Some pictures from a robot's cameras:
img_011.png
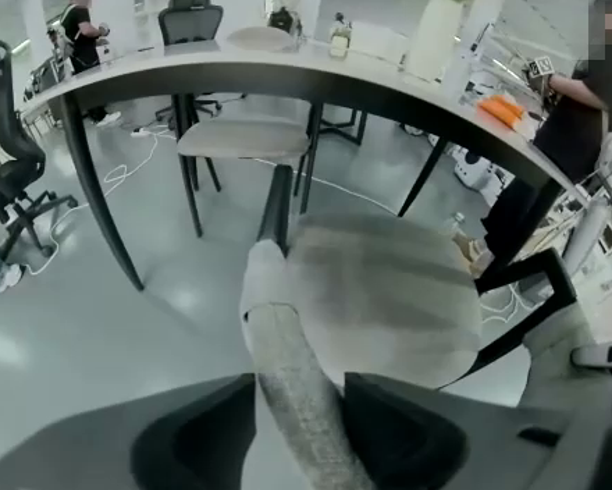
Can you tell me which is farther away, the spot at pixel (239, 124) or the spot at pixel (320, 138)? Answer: The spot at pixel (320, 138).
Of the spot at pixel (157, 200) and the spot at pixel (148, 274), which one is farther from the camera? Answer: The spot at pixel (157, 200).
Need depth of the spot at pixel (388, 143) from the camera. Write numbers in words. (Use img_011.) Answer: Seventy-seven inches.
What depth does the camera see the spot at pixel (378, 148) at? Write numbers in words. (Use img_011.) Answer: Seventy-two inches.
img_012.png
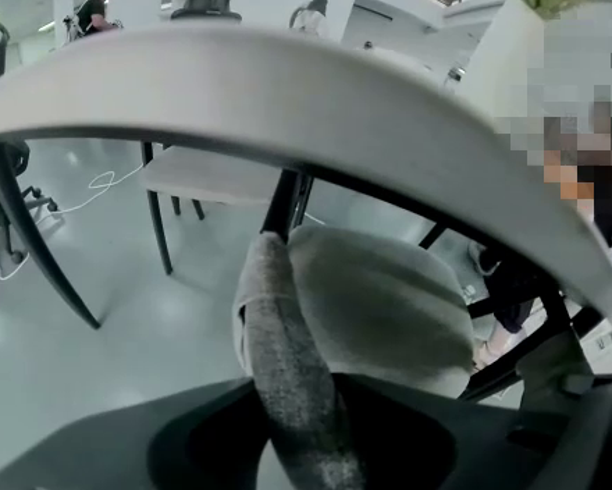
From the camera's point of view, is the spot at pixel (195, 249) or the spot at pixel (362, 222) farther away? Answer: The spot at pixel (362, 222).
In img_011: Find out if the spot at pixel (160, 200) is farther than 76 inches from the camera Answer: Nope.
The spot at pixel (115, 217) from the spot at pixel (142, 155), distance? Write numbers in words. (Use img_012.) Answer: Twenty-six inches.
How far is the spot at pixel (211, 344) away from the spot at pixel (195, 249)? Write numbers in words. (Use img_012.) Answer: Seventeen inches.
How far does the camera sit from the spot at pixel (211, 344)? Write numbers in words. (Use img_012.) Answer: Twenty-four inches.
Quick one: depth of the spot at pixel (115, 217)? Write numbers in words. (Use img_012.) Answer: Thirty-four inches.
